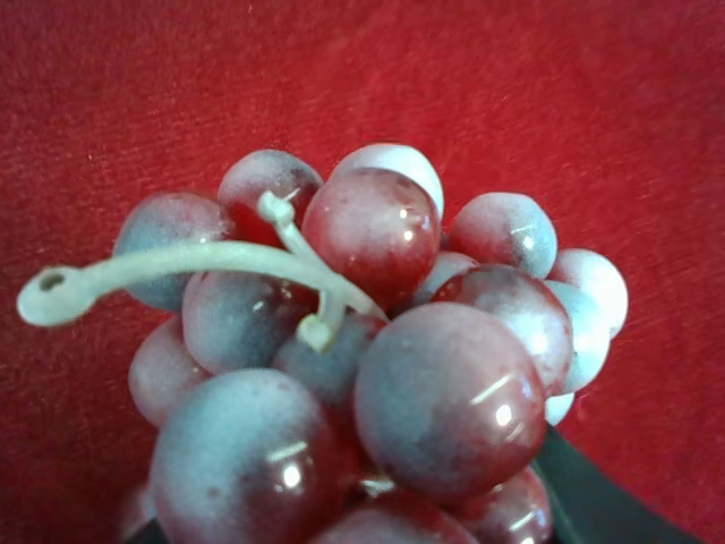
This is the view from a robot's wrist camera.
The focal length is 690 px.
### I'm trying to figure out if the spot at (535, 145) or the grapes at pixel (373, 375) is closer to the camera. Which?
The grapes at pixel (373, 375)

